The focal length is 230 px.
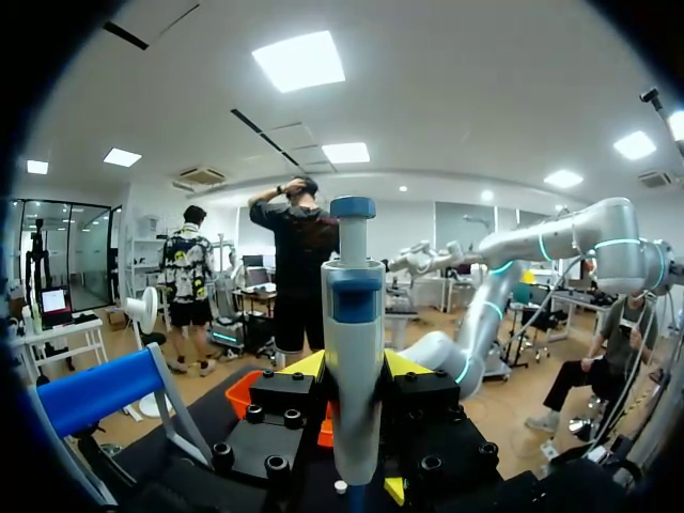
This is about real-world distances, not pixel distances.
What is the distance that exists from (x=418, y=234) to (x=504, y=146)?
3.050 metres

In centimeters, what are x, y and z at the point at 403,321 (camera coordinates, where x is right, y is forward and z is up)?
(39.1, 169.7, -41.3)

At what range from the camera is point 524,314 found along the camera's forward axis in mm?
2140

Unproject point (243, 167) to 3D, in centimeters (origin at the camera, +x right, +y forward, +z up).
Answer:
(-181.6, 318.0, 166.6)

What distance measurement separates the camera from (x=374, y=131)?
2.341 m

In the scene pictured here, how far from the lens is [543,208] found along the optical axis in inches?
156.92

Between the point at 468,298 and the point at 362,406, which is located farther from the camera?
the point at 468,298

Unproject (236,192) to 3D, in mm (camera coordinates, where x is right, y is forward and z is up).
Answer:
(-2440, 4144, 1575)

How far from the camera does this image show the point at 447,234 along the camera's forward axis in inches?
195.25

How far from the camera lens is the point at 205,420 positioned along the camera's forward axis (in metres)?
0.388

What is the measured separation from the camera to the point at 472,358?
0.405m

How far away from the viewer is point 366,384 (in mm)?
87

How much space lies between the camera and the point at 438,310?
4.655 m

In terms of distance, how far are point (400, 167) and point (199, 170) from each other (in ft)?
11.202

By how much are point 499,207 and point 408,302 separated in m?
4.757

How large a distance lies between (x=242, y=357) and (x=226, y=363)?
241 mm

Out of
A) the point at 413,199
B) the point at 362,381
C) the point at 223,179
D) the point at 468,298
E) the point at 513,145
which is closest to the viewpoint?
the point at 362,381

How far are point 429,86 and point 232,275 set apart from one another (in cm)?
319.7

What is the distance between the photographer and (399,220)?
5.083 meters

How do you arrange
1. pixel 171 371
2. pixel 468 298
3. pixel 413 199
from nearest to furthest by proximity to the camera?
pixel 171 371
pixel 468 298
pixel 413 199

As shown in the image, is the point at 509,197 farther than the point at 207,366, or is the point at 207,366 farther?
the point at 509,197

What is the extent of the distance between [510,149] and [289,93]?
2703mm

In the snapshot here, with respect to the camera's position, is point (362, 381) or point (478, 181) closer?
point (362, 381)
